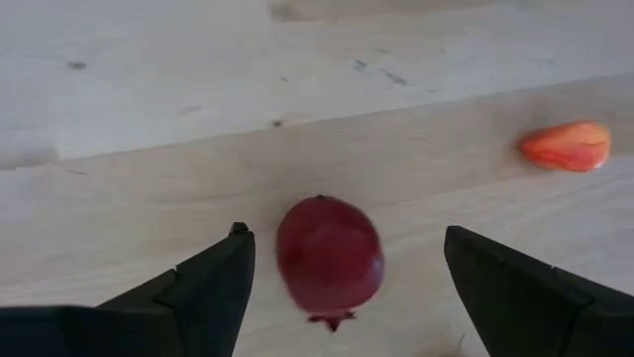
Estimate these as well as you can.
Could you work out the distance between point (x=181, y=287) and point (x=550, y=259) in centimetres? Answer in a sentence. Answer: Going straight from point (x=181, y=287) to point (x=550, y=259) covers 20.6 centimetres.
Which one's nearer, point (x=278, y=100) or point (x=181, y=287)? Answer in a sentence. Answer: Of point (x=278, y=100) and point (x=181, y=287), nearest the camera position is point (x=181, y=287).
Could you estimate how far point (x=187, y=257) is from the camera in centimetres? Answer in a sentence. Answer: Point (x=187, y=257) has a depth from the camera of 14.2 centimetres.
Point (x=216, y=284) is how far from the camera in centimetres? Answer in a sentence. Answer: By my estimate, point (x=216, y=284) is 7.5 centimetres from the camera.
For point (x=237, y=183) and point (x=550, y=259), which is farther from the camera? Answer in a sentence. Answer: In terms of distance to the camera, between point (x=237, y=183) and point (x=550, y=259) the larger belongs to point (x=550, y=259).
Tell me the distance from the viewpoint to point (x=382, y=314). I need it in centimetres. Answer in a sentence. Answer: Along the camera's viewing axis, point (x=382, y=314) is 16.5 centimetres out.
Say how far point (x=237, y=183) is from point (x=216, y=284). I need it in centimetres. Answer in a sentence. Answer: Taking depth into account, point (x=237, y=183) and point (x=216, y=284) are 7.4 centimetres apart.
